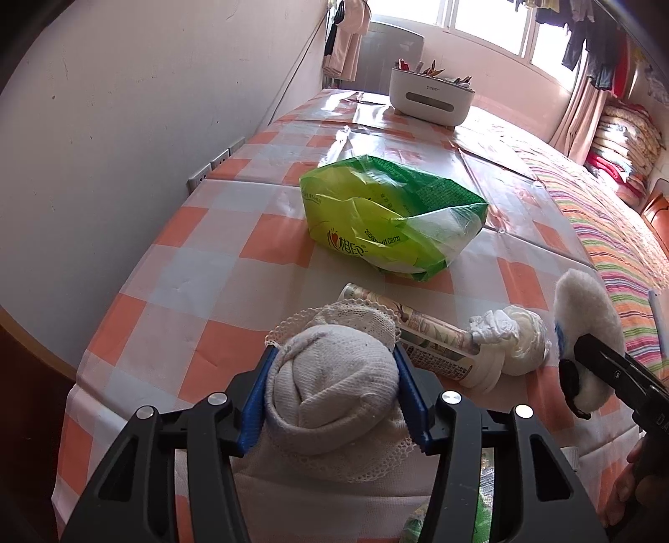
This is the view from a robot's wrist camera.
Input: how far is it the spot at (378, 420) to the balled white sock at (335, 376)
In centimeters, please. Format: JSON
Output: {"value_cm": 2.4}
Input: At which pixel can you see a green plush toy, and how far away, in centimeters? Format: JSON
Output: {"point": null, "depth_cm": null}
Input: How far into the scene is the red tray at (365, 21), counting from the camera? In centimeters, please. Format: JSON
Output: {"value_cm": null}
